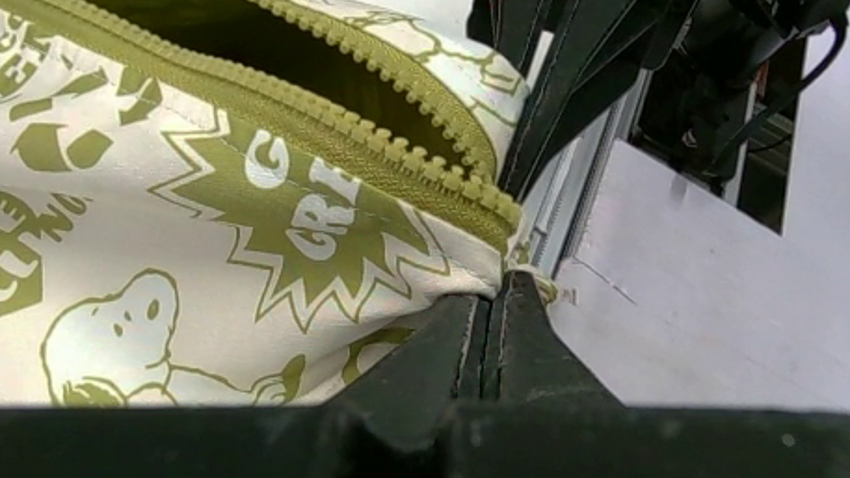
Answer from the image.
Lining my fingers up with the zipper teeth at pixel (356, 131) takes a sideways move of 2.6 centimeters to the left.
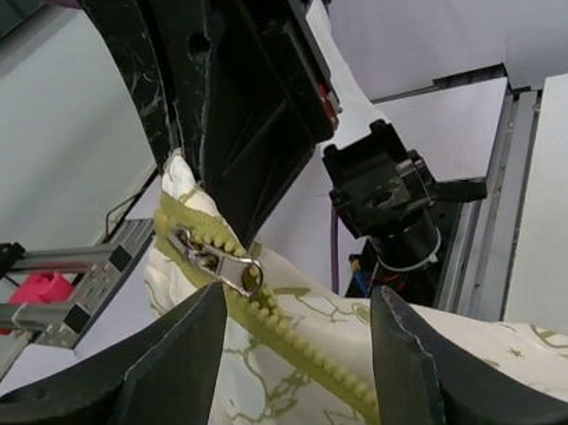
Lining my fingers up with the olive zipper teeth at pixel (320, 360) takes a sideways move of 0.6 centimeters to the right.
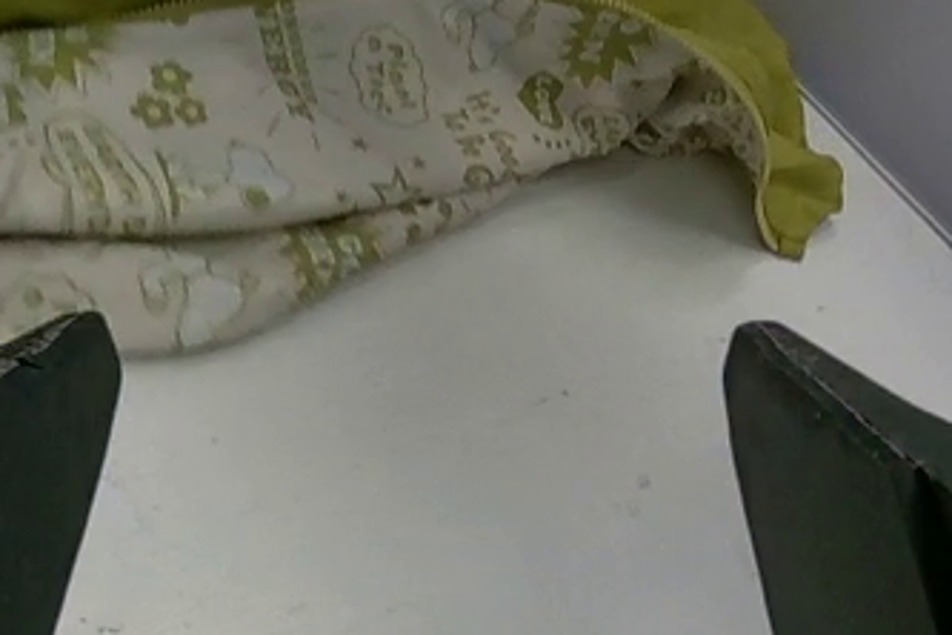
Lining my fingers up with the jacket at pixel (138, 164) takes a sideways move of 11.6 centimeters to the left.
